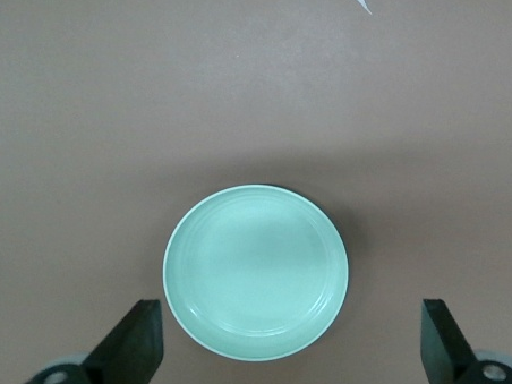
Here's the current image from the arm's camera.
How much more must the gripper move forward for its fingers to be level with the pale mint-green plate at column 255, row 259? Report lengths in mm.
In the gripper's forward direction, the gap from the tips to the pale mint-green plate measures 319mm.
right of the claw: the pale mint-green plate? Answer yes or no.
No
